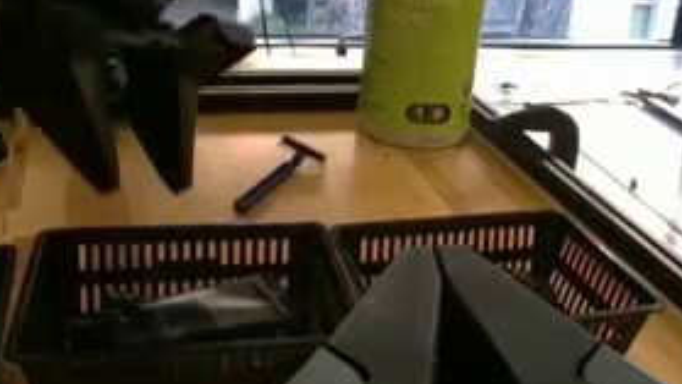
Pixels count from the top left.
How far is point (243, 353) from where the picture was taken, in cm? The range from the camera to point (243, 353) is 35.7 cm.
Which one is less deep in the scene, point (328, 81) or the thin dark stick near (282, 169)? Looking at point (328, 81) and the thin dark stick near (282, 169), what sits nearer the lens is the thin dark stick near (282, 169).
Point (634, 182) or point (47, 113), farther from camera? Seen from the camera, of point (634, 182) and point (47, 113) the further one is point (634, 182).
Can you tell how far point (233, 336) is from the camera, in cm? From the viewpoint of this photo, point (233, 336) is 38.8 cm away.
Which one is less deep in the scene, point (448, 72) or point (121, 309)? Comparing point (448, 72) and point (121, 309), the smaller distance from the camera belongs to point (121, 309).
Next, the distance between the thin dark stick near (282, 169) and point (233, 336). Use cm. distance from the thin dark stick near (282, 169) to point (233, 336) is roughly 25.0 cm
